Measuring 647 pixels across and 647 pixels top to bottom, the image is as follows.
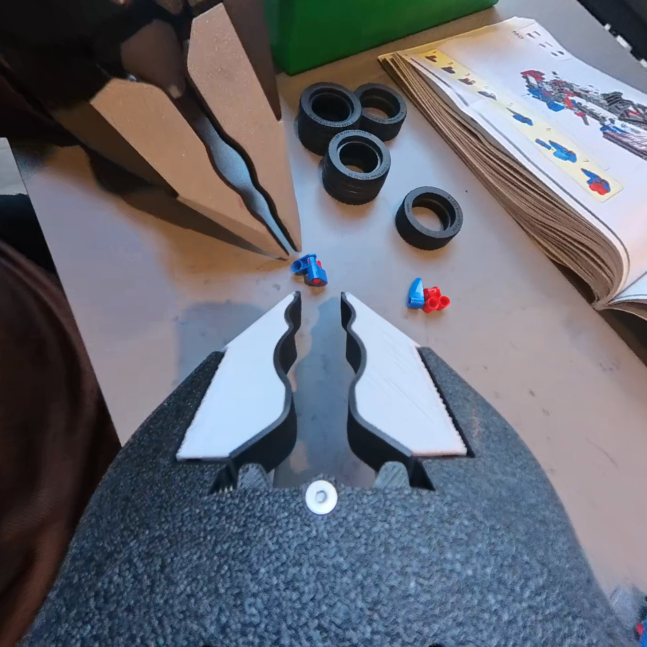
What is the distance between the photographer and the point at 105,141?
0.110 m

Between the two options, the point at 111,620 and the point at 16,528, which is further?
the point at 16,528

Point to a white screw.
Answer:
[320, 497]

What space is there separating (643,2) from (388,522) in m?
0.619

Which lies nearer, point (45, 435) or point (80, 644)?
point (80, 644)

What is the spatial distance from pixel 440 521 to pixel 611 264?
0.217 m

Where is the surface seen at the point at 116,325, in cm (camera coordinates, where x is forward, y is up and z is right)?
(14.5, -0.1, -11.1)

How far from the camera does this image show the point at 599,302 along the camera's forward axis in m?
0.188

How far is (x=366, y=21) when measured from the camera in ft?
0.700

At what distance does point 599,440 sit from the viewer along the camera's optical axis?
165 millimetres

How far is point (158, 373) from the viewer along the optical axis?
14.1cm

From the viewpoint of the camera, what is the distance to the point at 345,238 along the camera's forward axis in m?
0.182

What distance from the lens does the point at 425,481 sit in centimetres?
6.1

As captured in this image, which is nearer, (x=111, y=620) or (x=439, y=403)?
(x=111, y=620)

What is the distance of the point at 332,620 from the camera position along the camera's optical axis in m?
0.038

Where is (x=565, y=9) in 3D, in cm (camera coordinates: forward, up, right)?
(30.8, 35.6, 27.5)

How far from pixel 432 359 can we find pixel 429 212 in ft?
0.482

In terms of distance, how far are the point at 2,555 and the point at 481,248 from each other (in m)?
0.301
